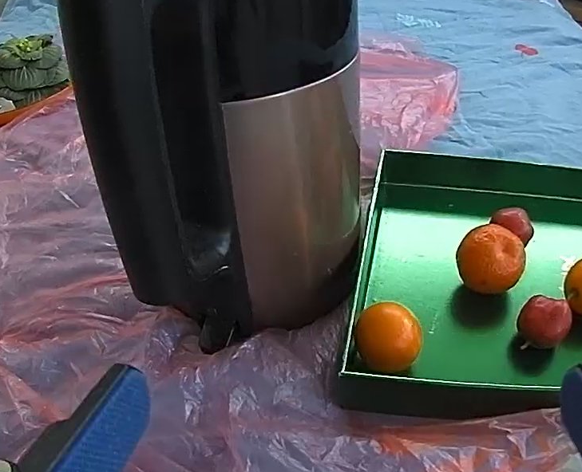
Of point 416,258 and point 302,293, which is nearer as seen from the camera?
point 302,293

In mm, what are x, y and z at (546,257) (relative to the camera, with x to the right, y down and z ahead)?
(183, 17, 319)

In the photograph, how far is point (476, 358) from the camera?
0.265m

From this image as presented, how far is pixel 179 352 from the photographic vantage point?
28.3cm

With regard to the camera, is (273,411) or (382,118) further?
(382,118)

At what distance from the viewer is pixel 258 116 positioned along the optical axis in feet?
0.698

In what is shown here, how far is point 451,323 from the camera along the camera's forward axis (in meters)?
0.286

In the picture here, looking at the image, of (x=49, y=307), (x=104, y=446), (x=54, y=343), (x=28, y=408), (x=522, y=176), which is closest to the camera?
(x=104, y=446)

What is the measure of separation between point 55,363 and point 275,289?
0.481ft

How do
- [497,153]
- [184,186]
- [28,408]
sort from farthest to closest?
[497,153], [28,408], [184,186]

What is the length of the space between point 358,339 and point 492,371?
0.081 m

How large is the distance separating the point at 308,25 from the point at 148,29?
8.2 centimetres

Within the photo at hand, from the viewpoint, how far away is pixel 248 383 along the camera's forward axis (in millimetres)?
254

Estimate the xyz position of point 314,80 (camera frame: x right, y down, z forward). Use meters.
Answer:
(0.010, -0.070, 0.216)

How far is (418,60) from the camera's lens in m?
0.597

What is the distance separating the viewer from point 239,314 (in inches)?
11.11

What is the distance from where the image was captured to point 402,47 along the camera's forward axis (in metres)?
0.643

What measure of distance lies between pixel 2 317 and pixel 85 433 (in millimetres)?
284

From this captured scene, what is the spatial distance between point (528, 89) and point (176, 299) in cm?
52.1

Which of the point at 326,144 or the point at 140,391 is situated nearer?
the point at 140,391

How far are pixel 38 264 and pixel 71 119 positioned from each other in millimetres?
244

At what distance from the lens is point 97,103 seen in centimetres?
14.6

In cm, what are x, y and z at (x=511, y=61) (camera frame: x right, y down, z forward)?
(31.4, -25.4, 62.8)
